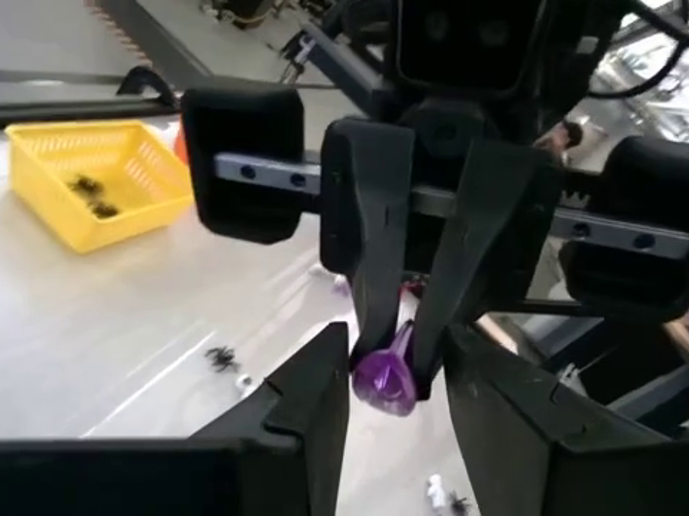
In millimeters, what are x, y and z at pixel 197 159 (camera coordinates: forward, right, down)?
(179, -56, -37)

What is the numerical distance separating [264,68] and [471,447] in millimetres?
4231

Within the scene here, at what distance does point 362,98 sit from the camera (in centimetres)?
108.1

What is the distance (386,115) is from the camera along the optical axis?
168 mm

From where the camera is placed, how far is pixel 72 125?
433 mm

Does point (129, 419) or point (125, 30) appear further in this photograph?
point (125, 30)

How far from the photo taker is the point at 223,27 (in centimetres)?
393.0

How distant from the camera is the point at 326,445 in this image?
71 mm

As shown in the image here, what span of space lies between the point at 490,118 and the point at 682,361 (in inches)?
109.25

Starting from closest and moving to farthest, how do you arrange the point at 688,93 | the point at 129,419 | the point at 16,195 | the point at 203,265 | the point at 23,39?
the point at 129,419
the point at 16,195
the point at 203,265
the point at 23,39
the point at 688,93

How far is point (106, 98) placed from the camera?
0.587 meters

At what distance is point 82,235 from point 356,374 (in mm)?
361

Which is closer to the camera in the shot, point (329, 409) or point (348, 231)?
point (329, 409)

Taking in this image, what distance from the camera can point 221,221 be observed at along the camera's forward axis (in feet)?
0.643

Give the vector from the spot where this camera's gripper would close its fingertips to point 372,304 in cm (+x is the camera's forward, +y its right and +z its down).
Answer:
(0.4, -0.6, -0.9)

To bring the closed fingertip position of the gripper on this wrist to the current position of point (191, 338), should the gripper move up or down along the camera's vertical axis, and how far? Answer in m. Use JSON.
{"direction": "down", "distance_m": 0.054}

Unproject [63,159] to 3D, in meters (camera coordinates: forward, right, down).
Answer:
(0.447, -0.267, -0.093)

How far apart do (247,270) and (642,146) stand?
457 mm

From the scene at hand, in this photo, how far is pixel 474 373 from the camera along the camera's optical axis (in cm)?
8.2

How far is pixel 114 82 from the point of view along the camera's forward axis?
88.86 inches

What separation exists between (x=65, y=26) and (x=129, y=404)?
8.780 feet

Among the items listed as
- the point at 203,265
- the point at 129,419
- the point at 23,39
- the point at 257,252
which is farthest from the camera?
the point at 23,39

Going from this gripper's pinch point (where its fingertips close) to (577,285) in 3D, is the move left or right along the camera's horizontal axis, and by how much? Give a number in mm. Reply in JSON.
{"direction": "right", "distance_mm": 75}

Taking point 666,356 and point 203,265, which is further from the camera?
point 666,356

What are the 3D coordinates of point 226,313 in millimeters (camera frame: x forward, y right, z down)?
(477, -121, 57)

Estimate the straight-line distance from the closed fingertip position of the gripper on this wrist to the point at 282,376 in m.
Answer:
0.040

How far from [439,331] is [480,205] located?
44 millimetres
